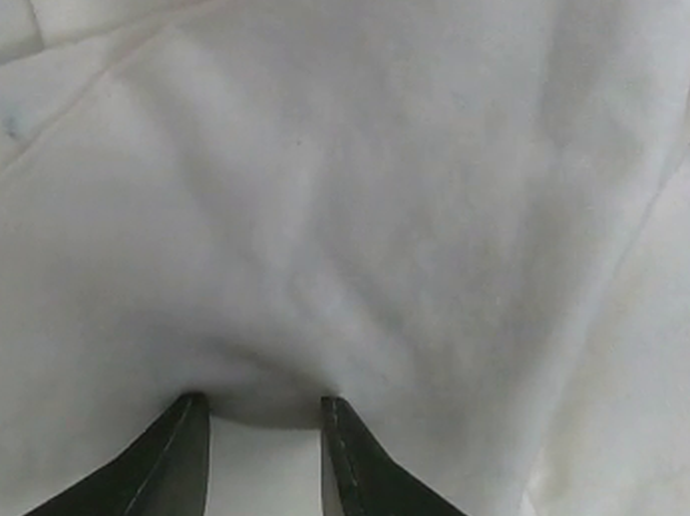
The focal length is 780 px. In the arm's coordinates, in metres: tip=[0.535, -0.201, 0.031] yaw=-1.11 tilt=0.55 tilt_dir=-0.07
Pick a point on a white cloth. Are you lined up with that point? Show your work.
White cloth: pixel (397, 176)
Going straight down, the gripper lands at: (258, 408)
Offset right in the image ≈ 0.024 m
Offset up in the image ≈ 0.044 m
Image right, in the arm's axes = (cos(yaw), sin(yaw)) = (cos(-1.11), sin(-1.11)) = (0.445, -0.896)
Image up, in the arm's axes = (-sin(yaw), cos(yaw)) = (0.896, 0.445)
Move = offset right · image right + offset up · image up = 0.024 · (0.445, -0.896) + 0.044 · (0.896, 0.445) = (0.050, -0.002) m
Goal = tip + move = (0.535, -0.201) + (0.050, -0.002) = (0.585, -0.203) m
Length of the move = √(0.050² + (-0.002)²) = 0.050 m
Lined up (within 0.02 m)? 0.050 ≥ 0.02, so no
